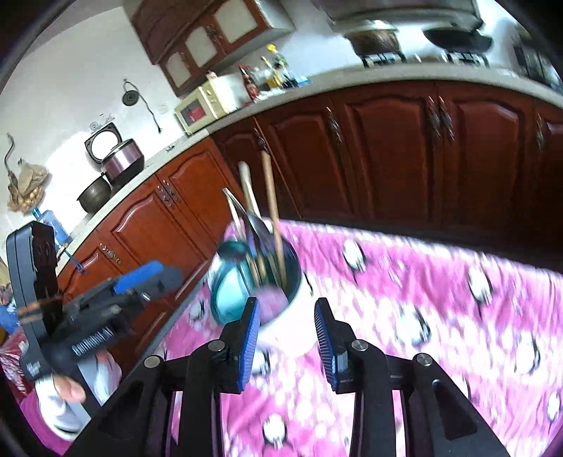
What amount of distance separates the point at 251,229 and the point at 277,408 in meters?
0.24

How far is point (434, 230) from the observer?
0.83 metres

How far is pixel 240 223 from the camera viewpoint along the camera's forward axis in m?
0.29

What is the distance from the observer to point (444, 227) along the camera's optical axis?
2.564ft

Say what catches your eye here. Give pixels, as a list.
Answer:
- pale rounded handle (248,190)
- wooden stick (271,207)

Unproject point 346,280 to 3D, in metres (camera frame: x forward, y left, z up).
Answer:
(0.314, -0.094, -0.045)

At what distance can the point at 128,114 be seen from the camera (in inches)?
42.14

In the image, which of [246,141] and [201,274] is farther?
[201,274]

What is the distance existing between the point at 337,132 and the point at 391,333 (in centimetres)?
78.8

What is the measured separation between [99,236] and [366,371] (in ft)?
3.79

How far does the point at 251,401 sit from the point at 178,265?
42.28 inches

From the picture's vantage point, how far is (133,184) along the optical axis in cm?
85.3

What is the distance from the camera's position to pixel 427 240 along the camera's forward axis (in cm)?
90.0

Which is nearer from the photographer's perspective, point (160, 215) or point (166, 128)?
point (160, 215)

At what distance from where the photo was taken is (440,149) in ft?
1.86

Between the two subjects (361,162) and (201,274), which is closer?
(361,162)

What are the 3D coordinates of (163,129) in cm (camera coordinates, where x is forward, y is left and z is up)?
(133.1, 94.9, 95.3)

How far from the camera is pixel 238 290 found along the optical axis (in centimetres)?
28.8
